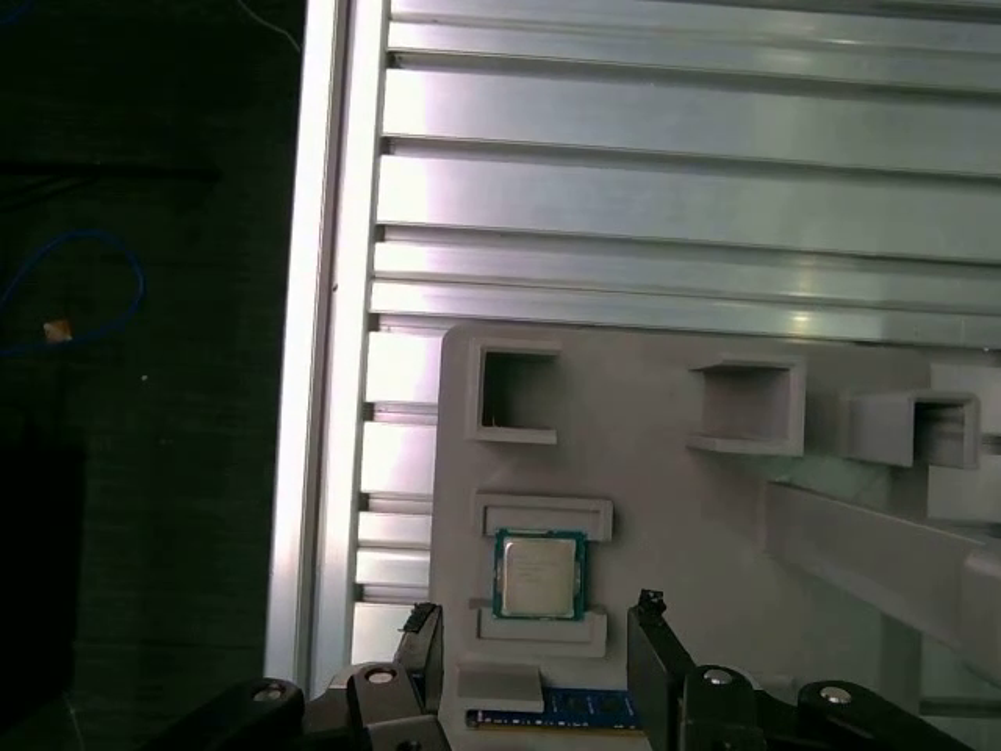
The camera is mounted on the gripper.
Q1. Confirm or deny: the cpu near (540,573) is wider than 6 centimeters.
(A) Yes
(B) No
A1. B

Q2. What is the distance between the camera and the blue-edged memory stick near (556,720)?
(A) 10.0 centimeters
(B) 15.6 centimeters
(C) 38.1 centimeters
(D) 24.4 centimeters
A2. D

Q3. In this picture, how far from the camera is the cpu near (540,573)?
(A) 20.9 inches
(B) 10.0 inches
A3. B

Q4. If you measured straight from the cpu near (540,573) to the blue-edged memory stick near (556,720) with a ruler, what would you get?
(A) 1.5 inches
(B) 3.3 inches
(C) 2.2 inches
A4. C

